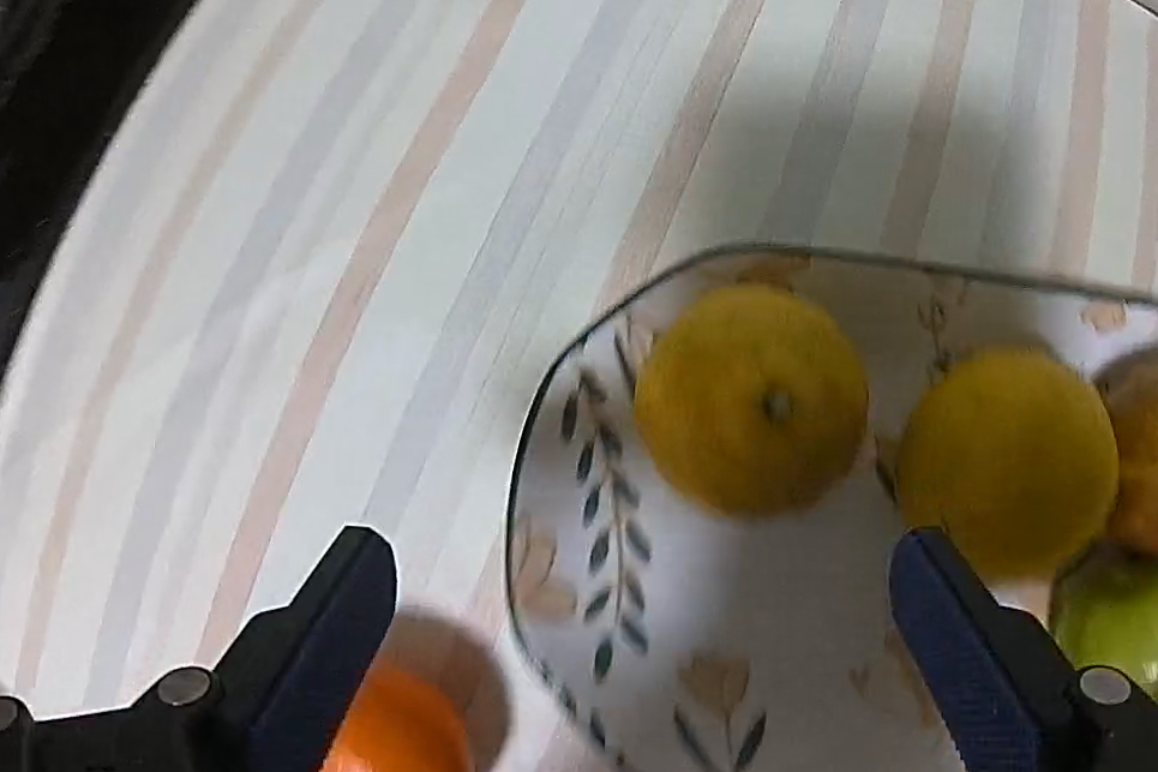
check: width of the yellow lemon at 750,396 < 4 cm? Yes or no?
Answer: No.
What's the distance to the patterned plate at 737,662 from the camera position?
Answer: 19.9 cm.
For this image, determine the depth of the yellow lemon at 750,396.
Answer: 16.1 cm.
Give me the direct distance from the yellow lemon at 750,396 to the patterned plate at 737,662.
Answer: 9.0 cm.
